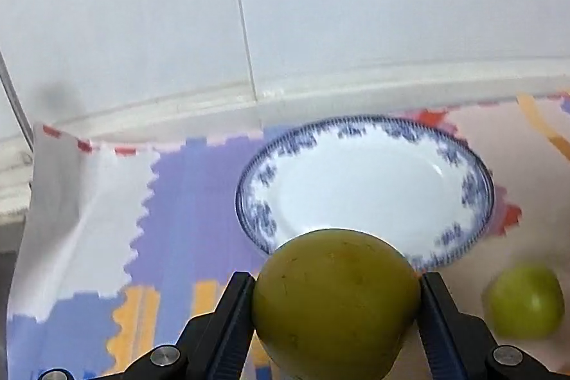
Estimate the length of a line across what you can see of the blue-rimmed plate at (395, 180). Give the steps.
Actual size ≈ 21.9 cm
Edge pixels: (241, 175), (493, 203)
Size in the image = √((493 - 241)² + (203 - 175)²) = 254 px
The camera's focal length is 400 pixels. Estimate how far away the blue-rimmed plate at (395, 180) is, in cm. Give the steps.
Depth = focal length × actual size / size in the image = 400 × 21.9 / 254 = 34.5 cm
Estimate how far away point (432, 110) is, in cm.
43.3
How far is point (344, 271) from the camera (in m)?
0.098
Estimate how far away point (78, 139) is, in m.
0.347
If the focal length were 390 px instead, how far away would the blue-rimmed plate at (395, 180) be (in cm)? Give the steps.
Depth = focal length × actual size / size in the image = 390 × 21.9 / 254 = 33.6 cm
